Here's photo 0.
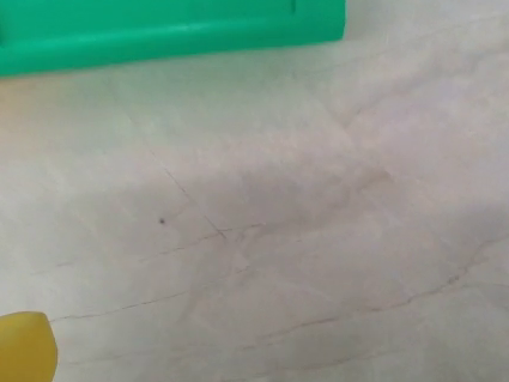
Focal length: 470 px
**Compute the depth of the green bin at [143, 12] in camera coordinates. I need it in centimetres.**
13.9 cm

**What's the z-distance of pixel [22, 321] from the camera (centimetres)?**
8.8 cm

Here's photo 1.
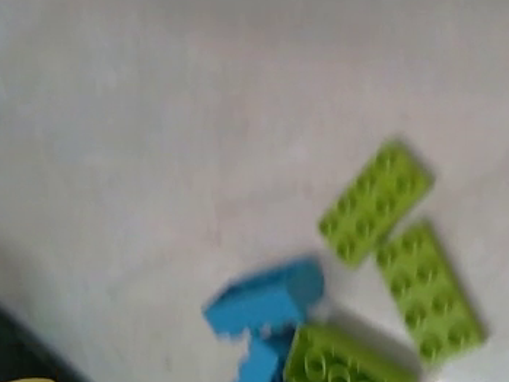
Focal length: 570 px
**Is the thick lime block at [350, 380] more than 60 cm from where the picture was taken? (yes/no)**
no

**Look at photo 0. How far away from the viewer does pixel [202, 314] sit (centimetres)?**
14.3 cm

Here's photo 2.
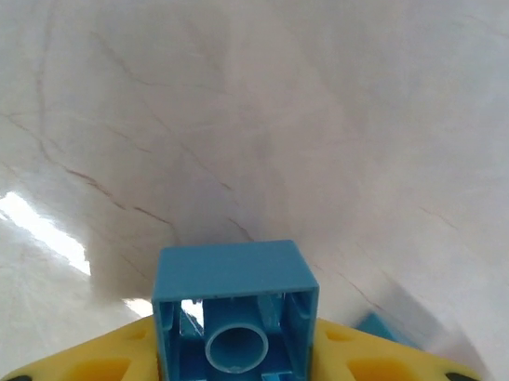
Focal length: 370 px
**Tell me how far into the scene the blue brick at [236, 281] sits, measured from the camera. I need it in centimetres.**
7.1 cm

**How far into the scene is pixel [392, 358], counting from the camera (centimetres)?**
7.0 cm

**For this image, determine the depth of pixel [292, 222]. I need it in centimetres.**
10.3 cm

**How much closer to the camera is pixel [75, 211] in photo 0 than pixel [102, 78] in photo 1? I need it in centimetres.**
30.3 cm

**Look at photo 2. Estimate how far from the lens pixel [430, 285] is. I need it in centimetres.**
12.3 cm

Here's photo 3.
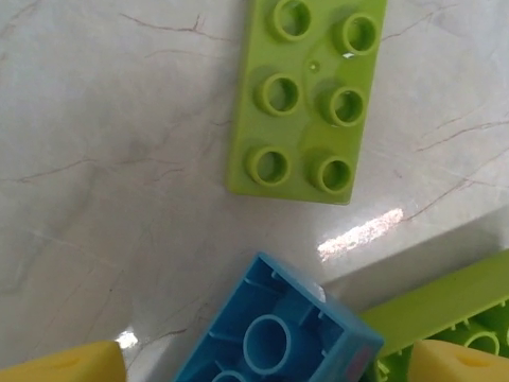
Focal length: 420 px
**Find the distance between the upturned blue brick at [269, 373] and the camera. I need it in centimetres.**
8.8 cm

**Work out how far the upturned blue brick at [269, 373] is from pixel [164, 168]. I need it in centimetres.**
5.3 cm

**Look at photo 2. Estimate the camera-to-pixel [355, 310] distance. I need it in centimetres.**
11.9 cm

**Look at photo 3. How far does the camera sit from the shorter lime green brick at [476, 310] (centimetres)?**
10.4 cm

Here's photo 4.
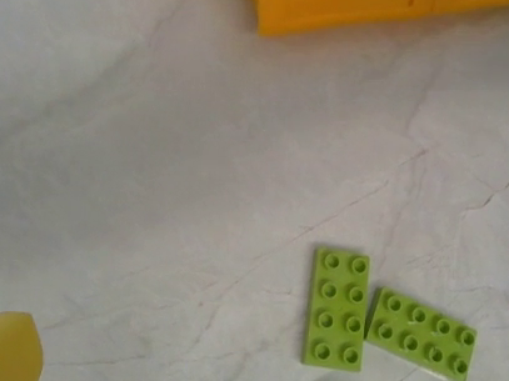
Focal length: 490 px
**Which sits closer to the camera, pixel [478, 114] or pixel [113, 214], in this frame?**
pixel [113, 214]

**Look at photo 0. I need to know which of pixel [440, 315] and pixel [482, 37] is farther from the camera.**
pixel [482, 37]

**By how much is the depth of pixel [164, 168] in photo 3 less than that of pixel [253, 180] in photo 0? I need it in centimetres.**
5.4 cm

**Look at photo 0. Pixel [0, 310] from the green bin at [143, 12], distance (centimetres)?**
10.1 cm

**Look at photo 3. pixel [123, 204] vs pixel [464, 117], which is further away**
pixel [464, 117]

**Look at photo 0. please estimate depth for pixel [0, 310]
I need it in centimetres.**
15.1 cm

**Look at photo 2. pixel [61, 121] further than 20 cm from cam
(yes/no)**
no

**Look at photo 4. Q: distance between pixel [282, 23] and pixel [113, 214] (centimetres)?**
14.8 cm

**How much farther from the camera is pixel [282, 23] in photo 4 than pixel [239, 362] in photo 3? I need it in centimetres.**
18.8 cm

